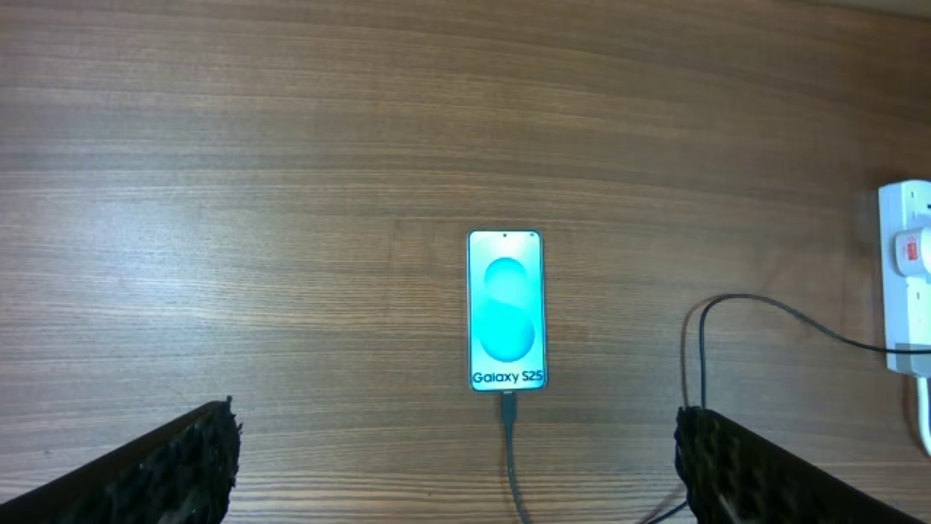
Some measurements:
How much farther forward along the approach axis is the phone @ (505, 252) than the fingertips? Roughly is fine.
Approximately 33 centimetres.
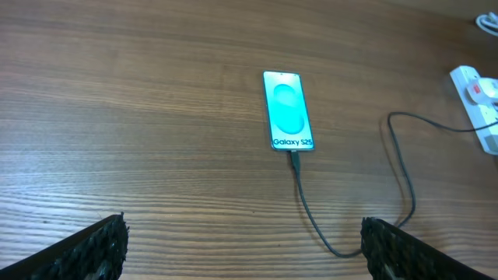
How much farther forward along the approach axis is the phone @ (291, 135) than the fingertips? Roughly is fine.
Approximately 28 centimetres.
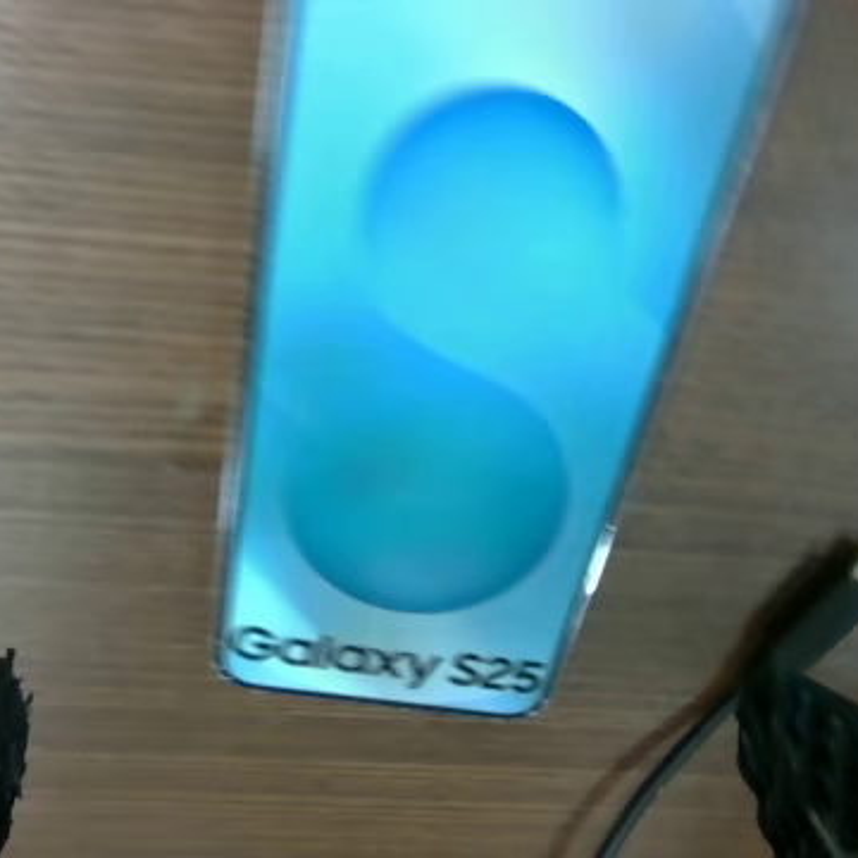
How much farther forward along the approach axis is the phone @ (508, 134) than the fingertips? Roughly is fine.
Approximately 5 centimetres.
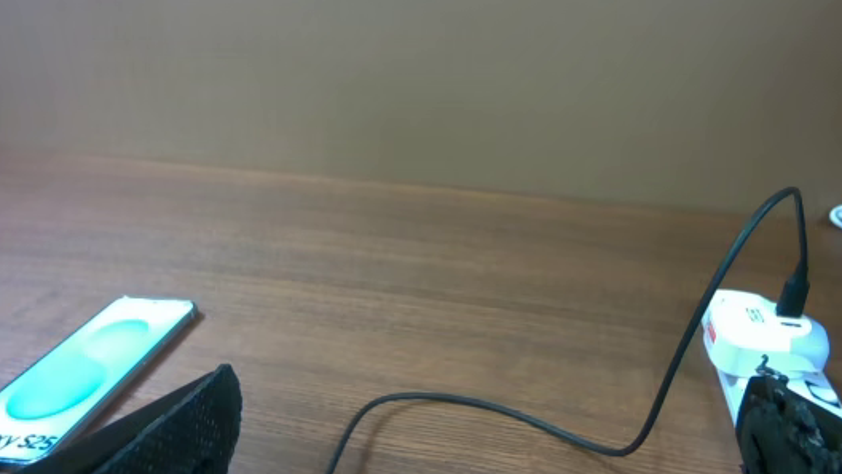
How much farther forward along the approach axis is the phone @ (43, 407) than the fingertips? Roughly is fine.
Approximately 16 centimetres.
